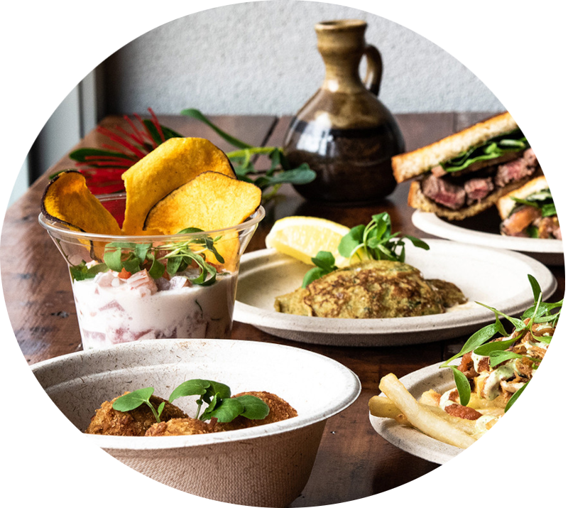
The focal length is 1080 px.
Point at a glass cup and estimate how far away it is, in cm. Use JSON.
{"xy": [152, 280], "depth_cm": 53.9}
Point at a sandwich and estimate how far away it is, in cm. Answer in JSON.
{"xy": [468, 168], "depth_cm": 83.1}
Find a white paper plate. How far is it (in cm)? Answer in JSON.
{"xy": [436, 261], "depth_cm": 70.8}
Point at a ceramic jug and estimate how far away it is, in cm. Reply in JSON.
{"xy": [346, 123], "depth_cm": 84.0}
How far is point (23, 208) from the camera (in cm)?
87.1
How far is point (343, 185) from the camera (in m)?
0.857
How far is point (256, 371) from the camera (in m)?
0.496
